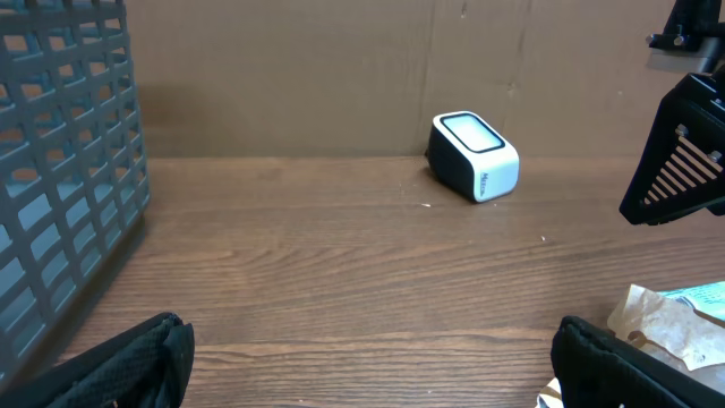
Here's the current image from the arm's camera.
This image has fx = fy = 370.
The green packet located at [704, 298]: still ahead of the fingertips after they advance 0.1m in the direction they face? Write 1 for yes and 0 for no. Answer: 1
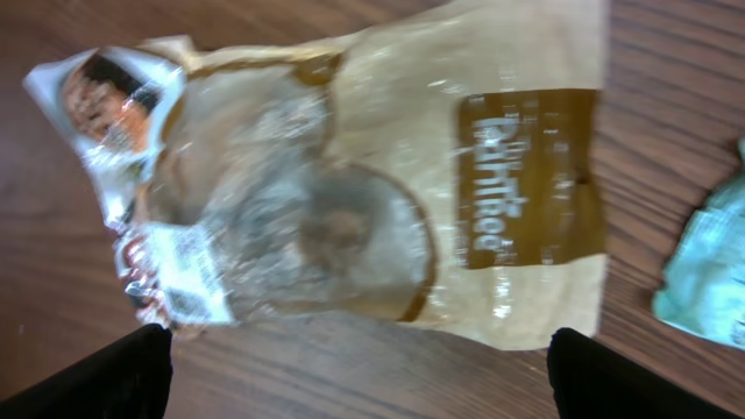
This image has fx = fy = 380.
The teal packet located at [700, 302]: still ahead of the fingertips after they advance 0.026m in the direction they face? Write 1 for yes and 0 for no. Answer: 1
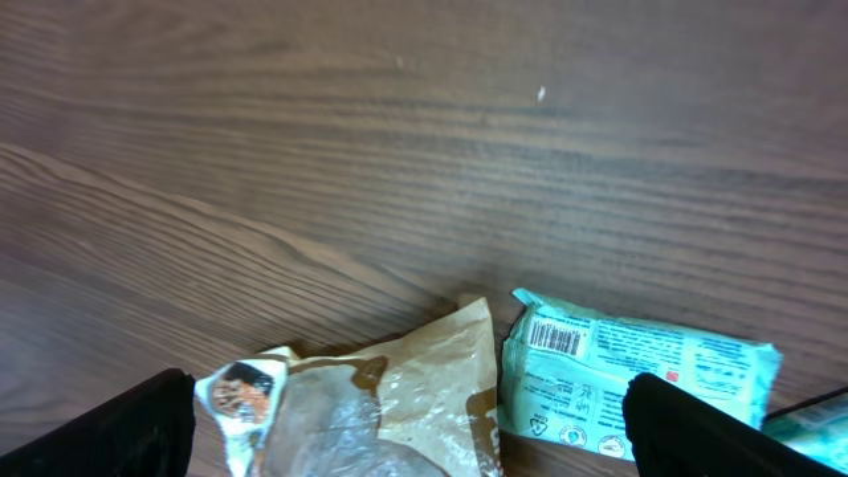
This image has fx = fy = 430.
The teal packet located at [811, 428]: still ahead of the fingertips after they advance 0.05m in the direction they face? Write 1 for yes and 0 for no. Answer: 1
